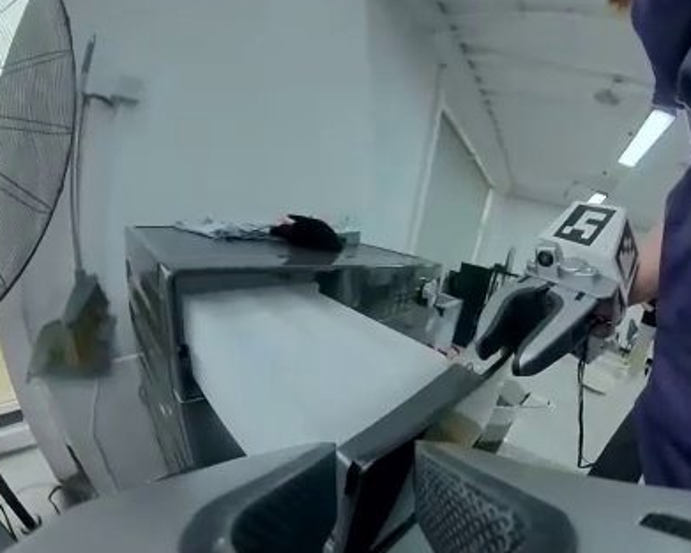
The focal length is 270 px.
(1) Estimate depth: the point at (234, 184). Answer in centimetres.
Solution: 99.5 centimetres
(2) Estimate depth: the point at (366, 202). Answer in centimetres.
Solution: 172.0 centimetres
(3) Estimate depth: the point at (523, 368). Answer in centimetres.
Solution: 18.2 centimetres
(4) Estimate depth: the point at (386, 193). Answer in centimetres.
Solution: 188.6 centimetres
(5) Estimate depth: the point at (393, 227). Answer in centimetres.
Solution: 209.1 centimetres
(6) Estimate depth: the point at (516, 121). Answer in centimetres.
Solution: 290.8 centimetres
